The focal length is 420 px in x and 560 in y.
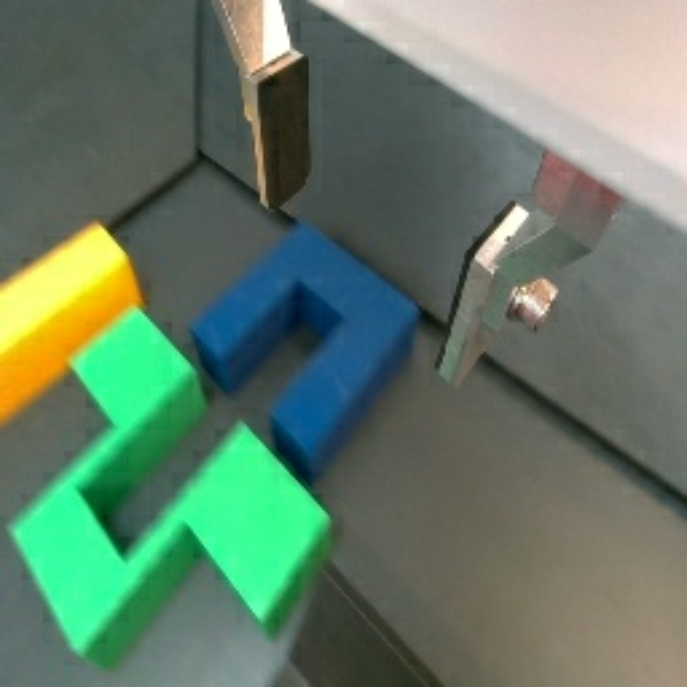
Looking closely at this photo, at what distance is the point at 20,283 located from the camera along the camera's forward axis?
26.0 centimetres

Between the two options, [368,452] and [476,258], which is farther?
[368,452]

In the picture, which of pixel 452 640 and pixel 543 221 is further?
pixel 452 640

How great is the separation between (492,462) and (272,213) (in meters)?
0.226

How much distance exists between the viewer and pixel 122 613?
182 millimetres

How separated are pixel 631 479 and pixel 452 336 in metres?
0.182

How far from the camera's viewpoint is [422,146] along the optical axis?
0.289 metres

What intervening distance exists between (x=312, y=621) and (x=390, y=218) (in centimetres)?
20.4

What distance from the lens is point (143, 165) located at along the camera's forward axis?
0.354 m

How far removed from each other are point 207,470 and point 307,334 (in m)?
0.107

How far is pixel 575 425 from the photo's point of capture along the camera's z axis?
0.830 feet

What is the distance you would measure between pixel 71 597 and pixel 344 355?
0.155 meters

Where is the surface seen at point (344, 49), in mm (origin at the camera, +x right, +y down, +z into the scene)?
(7, -168, 315)

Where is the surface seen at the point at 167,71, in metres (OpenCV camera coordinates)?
(-0.147, -0.181, 0.366)

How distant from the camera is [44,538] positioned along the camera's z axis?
0.627 ft

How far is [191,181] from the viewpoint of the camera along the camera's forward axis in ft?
1.232

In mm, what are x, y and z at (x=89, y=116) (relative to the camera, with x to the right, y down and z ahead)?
(-194, -136, 329)

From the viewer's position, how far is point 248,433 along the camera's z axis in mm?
217

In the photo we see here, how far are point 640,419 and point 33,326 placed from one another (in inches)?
13.89

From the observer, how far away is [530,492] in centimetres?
23.3

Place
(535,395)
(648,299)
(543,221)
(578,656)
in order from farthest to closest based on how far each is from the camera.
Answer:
1. (535,395)
2. (648,299)
3. (578,656)
4. (543,221)

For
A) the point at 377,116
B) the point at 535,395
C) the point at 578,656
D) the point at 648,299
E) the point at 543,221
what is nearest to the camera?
the point at 543,221

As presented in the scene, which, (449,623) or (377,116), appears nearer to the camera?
(449,623)
